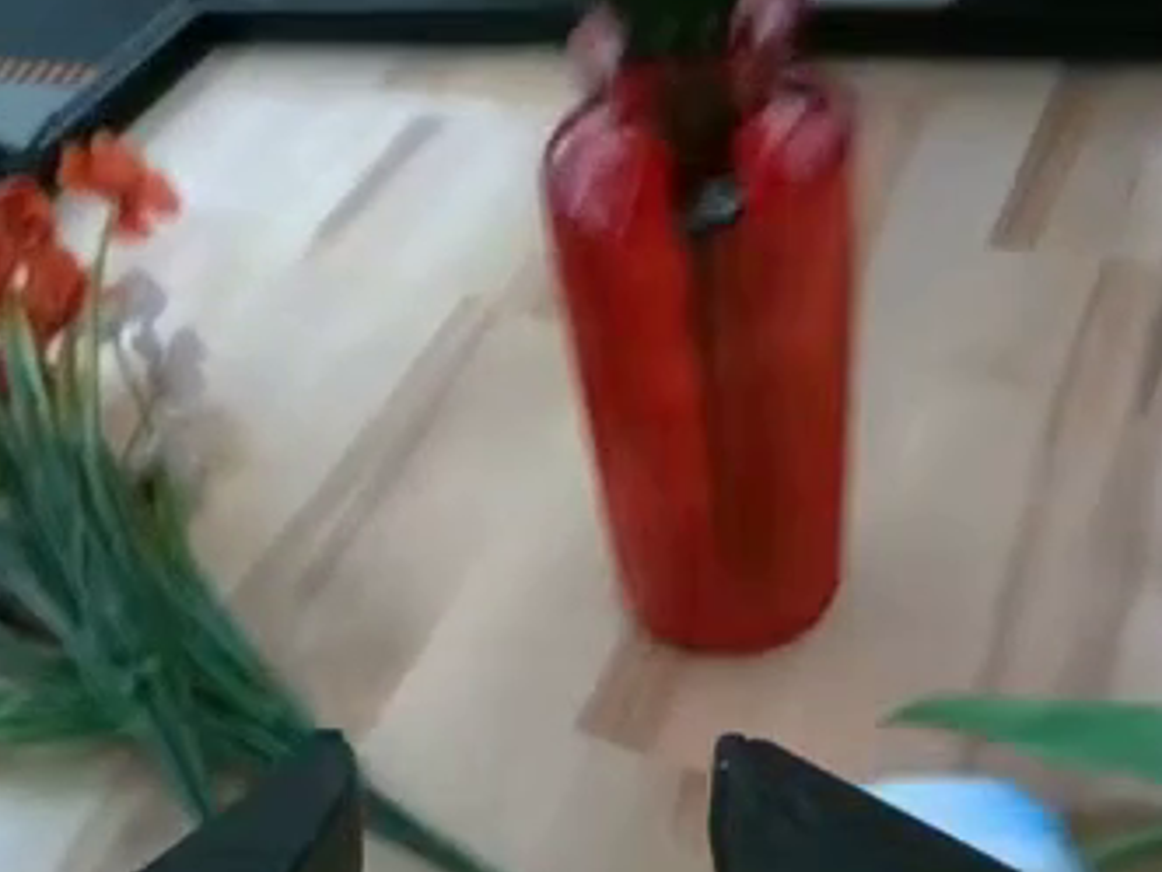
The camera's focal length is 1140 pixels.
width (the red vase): 5 cm
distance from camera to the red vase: 18 cm
